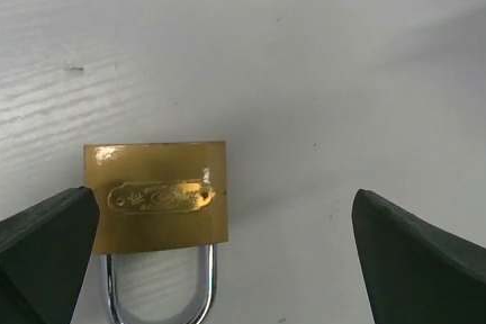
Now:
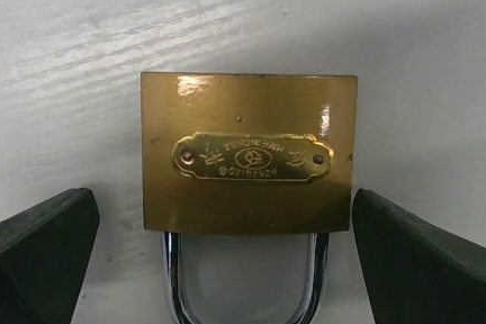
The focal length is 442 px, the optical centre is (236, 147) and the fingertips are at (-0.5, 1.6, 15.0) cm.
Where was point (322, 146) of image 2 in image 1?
[206, 186]
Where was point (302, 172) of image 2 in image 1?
[195, 204]
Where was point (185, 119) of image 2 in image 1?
[116, 175]
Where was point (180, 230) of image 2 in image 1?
[116, 251]
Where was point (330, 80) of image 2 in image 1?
[207, 144]
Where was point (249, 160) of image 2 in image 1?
[161, 199]
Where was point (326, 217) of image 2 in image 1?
[214, 233]
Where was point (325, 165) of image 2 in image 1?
[209, 198]
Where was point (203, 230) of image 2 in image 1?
[132, 250]
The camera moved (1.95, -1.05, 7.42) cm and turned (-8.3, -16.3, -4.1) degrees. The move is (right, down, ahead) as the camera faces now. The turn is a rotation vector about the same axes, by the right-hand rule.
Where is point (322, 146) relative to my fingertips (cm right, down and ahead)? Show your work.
In image 1: (206, 186)
Lens distortion: small
Without the rotation = (206, 186) rotated by (8.3, 16.3, 4.1) degrees = (333, 124)
Parallax in y = 124 - 146 = -22 px
Pixels from centre = 124 - 147 = -23 px
Depth = (focal length * move down - pixels from centre * move ahead) / parallax = (442 * (-1.05) - (-23) * 7.42) / (-22) = (-464.1 - (-170.66)) / (-22) = -293.44 / (-22) = 13.3 cm
Right of the camera = (x - centre x) * depth / focal length = (322 - 236) * 13.3 / 442 = 2.6 cm
Down from the camera = (y - centre y) * depth / focal length = (146 - 147) * 13.3 / 442 = 0.0 cm
From the fingertips = (right, down, depth) - fingertips = (2.6, 0.0, 13.3) - (-0.5, 1.6, 15.0) = (3.1, -1.6, -1.7) cm
Between the fingers? no
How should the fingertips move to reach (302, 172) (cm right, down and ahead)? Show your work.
In image 1: (195, 204)
Lens distortion: small
Without the rotation = (195, 204) rotated by (8.3, 16.3, 4.1) degrees = (320, 141)
Parallax in y = 141 - 172 = -31 px
Pixels from centre = 141 - 147 = -6 px
Depth = (focal length * move down - pixels from centre * move ahead) / parallax = (442 * (-1.05) - (-6) * 7.42) / (-31) = (-464.1 - (-44.52)) / (-31) = -419.58 / (-31) = 13.5 cm
Right of the camera = (x - centre x) * depth / focal length = (302 - 236) * 13.5 / 442 = 2.0 cm
Down from the camera = (y - centre y) * depth / focal length = (172 - 147) * 13.5 / 442 = 0.8 cm
From the fingertips = (right, down, depth) - fingertips = (2.0, 0.8, 13.5) - (-0.5, 1.6, 15.0) = (2.5, -0.8, -1.5) cm
Between the fingers? maybe
